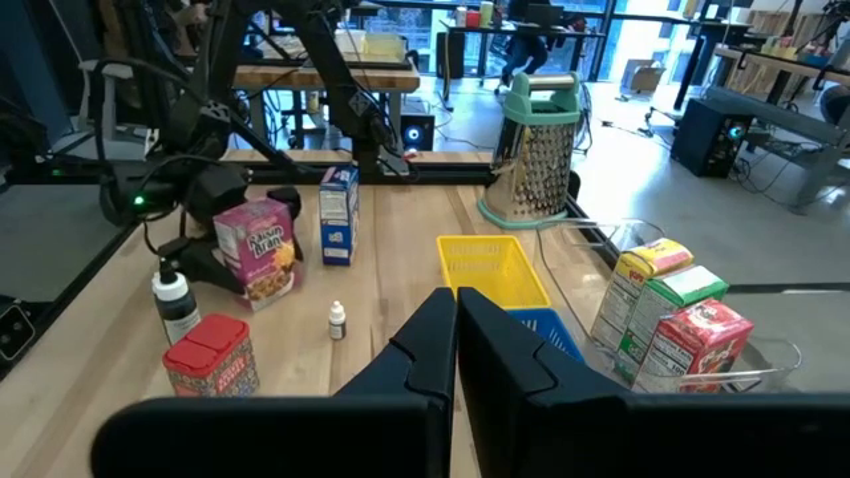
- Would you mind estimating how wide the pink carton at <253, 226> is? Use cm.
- I'd put it at 8.2 centimeters.
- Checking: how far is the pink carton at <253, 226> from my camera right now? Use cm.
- Somewhere near 48.4 centimeters.
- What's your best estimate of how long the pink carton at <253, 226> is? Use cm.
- 12.4 centimeters end to end.
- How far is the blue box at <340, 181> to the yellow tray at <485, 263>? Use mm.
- Looks like 228 millimeters.
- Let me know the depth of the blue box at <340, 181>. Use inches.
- 22.6 inches or so.
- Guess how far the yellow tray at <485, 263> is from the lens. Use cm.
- Maybe 60.4 centimeters.
